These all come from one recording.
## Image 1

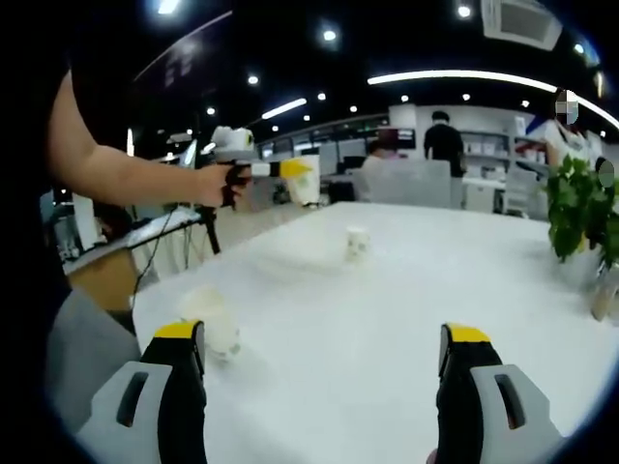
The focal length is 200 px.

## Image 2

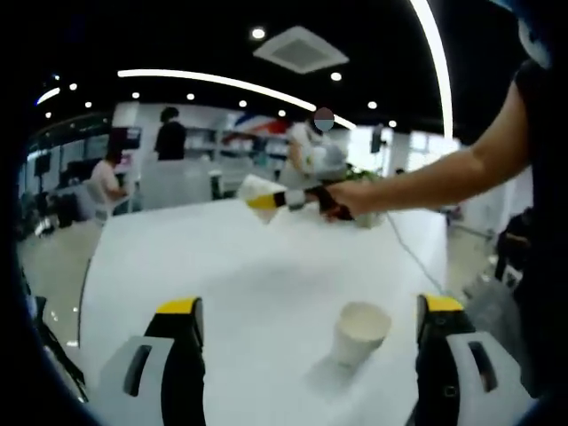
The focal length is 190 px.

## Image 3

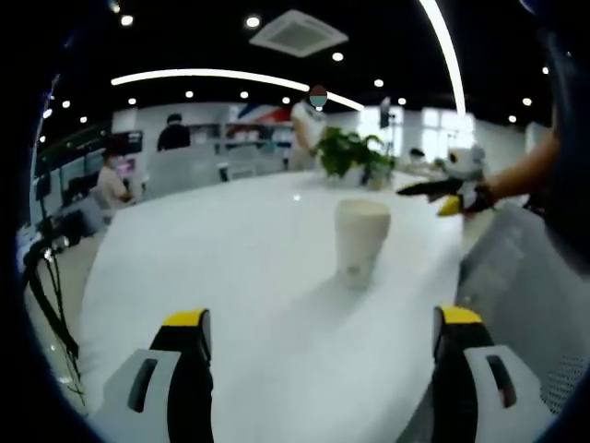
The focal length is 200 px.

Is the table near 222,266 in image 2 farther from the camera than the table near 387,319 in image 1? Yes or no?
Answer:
yes
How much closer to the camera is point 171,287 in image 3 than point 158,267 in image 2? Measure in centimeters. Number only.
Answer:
14.3
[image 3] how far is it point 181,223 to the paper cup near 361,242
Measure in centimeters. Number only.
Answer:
50.3
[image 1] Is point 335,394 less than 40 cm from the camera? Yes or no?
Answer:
yes
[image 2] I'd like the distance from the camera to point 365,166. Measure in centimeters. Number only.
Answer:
564.5
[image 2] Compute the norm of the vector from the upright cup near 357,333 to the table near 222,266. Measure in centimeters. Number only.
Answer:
38.1
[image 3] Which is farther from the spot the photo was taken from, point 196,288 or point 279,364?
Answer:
point 196,288
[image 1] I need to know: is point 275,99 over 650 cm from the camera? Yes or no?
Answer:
no
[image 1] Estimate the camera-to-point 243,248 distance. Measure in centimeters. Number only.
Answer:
67.2
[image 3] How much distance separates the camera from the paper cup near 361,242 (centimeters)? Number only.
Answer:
21.6
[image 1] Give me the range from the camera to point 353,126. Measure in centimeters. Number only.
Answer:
512.1
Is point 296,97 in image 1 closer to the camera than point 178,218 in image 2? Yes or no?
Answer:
no
